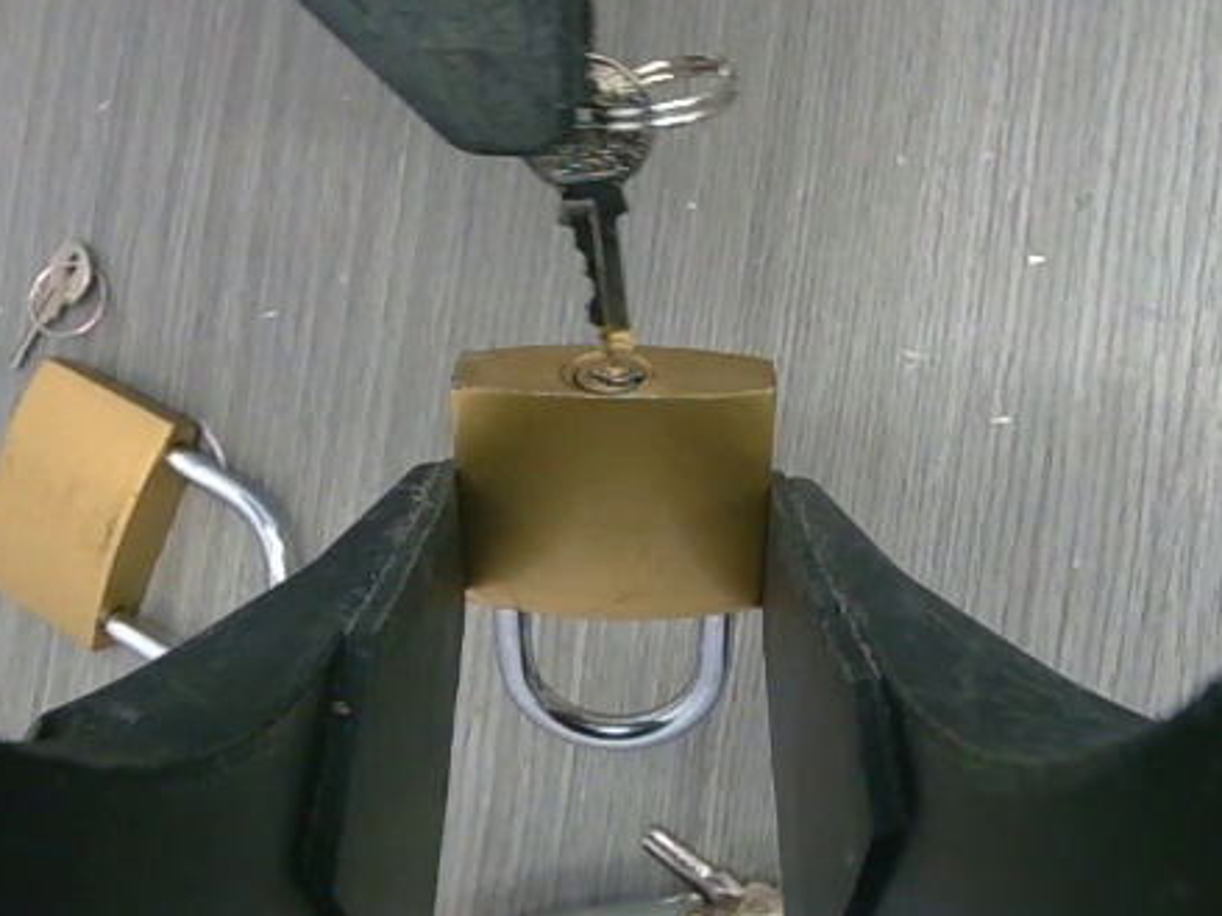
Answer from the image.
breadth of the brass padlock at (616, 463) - 4 cm.
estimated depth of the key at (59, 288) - 35 cm.
